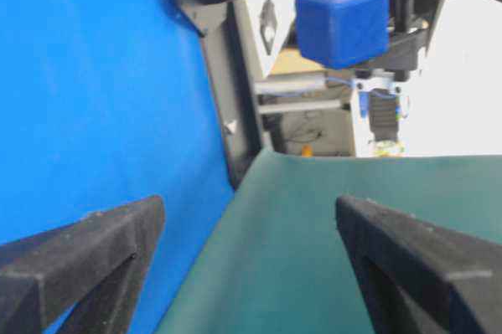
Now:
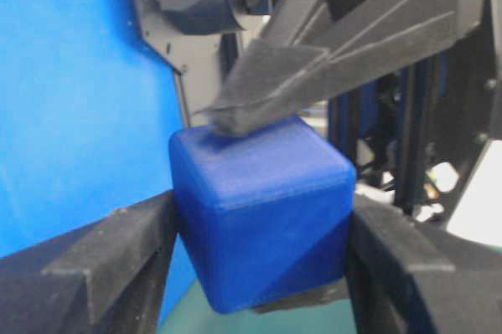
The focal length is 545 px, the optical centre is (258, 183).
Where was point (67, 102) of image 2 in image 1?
[135, 52]
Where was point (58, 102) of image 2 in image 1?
[130, 52]
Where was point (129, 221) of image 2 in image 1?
on the gripper
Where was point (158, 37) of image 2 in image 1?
[187, 5]
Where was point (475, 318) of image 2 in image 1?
on the gripper
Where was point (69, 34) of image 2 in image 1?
[132, 1]
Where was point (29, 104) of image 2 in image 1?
[115, 51]
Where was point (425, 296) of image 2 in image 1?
on the gripper
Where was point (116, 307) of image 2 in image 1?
on the gripper
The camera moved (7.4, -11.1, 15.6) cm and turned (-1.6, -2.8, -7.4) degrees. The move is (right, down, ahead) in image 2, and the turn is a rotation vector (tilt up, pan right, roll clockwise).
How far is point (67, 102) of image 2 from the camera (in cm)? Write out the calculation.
Match in image 1: (135, 52)
Lens distortion: small
With the camera's turn undone = (135, 52) rotated by (1.6, 2.8, 7.4) degrees = (181, 24)
Shift in x = 181 - 67 = 114 px
Pixels from centre = 181 - 258 = -77 px
Depth = (focal length * move right - pixels from centre * move ahead) / shift = (545 * 7.4 - (-77) * 15.6) / 114 = (4033 - (-1201.2)) / 114 = 5234.2 / 114 = 45.9 cm
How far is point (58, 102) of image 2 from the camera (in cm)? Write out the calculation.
Match in image 1: (130, 52)
Lens distortion: small
With the camera's turn undone = (130, 52) rotated by (1.6, 2.8, 7.4) degrees = (176, 23)
Shift in x = 176 - 58 = 118 px
Pixels from centre = 176 - 258 = -82 px
Depth = (focal length * move right - pixels from centre * move ahead) / shift = (545 * 7.4 - (-82) * 15.6) / 118 = (4033 - (-1279.2)) / 118 = 5312.2 / 118 = 45.0 cm
